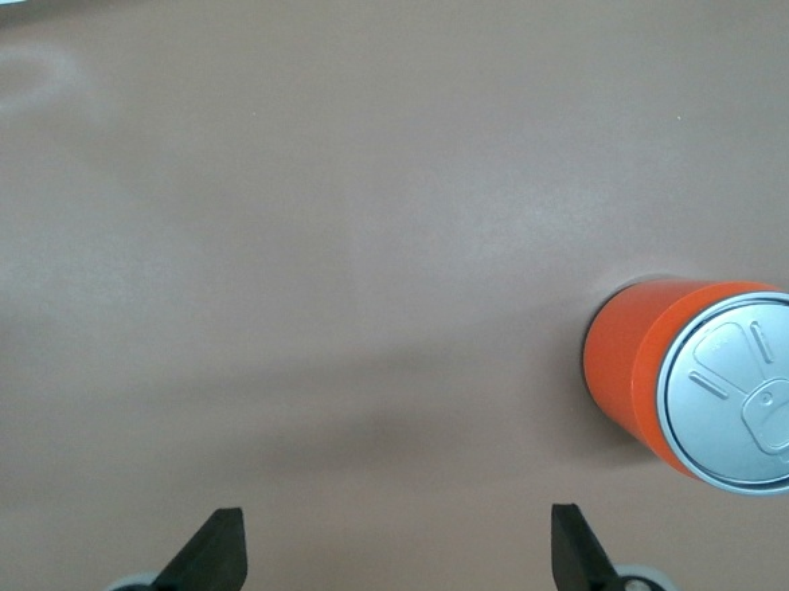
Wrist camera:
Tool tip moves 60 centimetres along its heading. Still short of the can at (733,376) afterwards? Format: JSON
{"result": false}
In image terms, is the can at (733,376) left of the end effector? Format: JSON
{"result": false}
